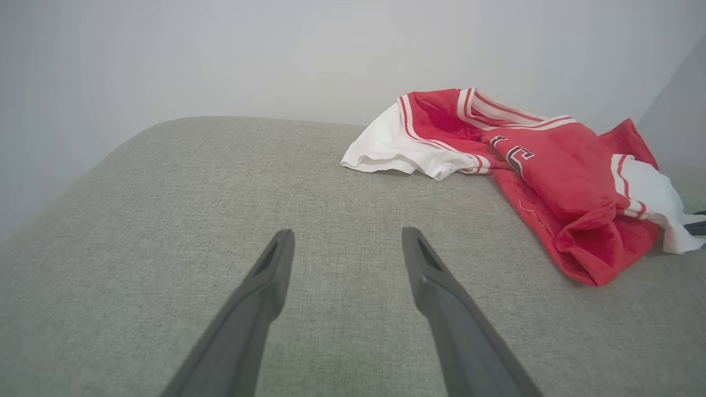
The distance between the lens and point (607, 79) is 50.9 centimeters.
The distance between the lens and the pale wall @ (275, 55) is 51.3 centimeters.
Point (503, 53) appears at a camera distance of 49.4 centimeters.
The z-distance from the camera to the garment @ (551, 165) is 26.2 centimeters.
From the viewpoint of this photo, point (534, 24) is 46.2 centimeters away.
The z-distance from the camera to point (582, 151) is 29.4 centimeters.
